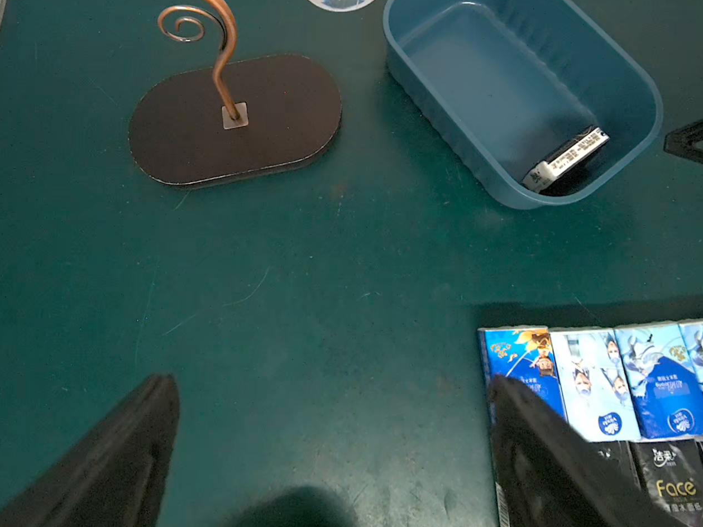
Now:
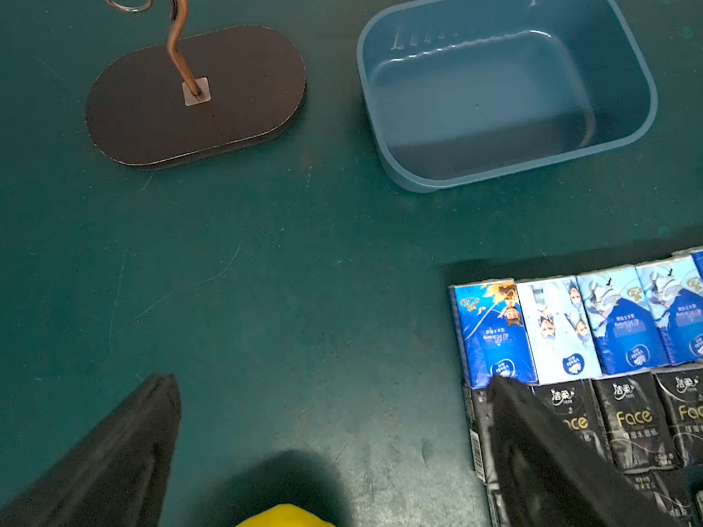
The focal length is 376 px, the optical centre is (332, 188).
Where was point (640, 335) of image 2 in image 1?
[684, 399]
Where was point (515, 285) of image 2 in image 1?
[548, 334]
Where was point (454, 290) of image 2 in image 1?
[484, 334]
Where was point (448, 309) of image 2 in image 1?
[477, 353]
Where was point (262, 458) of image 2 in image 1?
[278, 491]
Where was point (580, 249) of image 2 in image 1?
[618, 300]
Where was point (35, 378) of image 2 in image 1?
[62, 387]
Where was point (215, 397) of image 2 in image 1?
[235, 423]
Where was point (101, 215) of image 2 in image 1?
[136, 231]
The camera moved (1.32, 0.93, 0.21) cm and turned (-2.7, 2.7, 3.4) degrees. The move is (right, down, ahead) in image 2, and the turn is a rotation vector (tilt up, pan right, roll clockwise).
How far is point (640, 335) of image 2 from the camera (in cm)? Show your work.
In image 1: (684, 399)
Lens distortion: small, but non-square pixels can throw off triangulation
Depth: about 29.9 cm
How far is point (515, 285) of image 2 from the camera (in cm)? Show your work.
In image 1: (548, 334)
Lens distortion: small, but non-square pixels can throw off triangulation
Depth: about 30.8 cm
